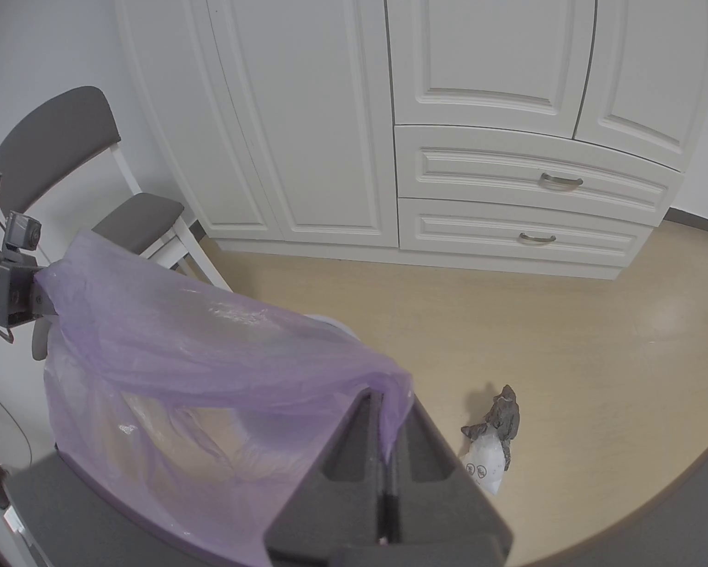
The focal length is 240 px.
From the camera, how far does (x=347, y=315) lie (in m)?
0.693

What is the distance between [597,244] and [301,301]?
92.4 cm

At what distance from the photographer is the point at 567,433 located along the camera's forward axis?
1.190 ft

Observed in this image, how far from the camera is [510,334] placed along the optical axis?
0.555m

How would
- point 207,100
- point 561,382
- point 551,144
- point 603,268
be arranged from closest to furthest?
point 551,144 → point 561,382 → point 207,100 → point 603,268

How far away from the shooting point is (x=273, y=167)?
0.605 metres

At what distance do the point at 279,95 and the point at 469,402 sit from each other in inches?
32.39

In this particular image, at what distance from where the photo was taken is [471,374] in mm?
516

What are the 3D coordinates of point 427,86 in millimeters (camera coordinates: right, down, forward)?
(135, -382, 361)

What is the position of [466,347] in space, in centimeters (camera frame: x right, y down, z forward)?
(28.3, 16.6, 56.3)

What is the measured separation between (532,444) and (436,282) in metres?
0.508

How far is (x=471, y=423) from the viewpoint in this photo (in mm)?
445

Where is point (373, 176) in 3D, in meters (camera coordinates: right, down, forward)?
(0.045, -0.263, 0.556)

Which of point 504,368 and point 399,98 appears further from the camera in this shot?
point 504,368

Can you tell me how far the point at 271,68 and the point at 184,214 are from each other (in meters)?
0.878

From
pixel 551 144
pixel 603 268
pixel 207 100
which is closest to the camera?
pixel 551 144

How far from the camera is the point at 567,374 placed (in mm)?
444

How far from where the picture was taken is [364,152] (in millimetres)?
512

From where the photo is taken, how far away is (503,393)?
1.313 ft

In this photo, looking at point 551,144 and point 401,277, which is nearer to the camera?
point 551,144

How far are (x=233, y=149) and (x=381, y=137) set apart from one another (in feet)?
1.397

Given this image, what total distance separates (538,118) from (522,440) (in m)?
0.684

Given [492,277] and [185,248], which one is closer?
[185,248]
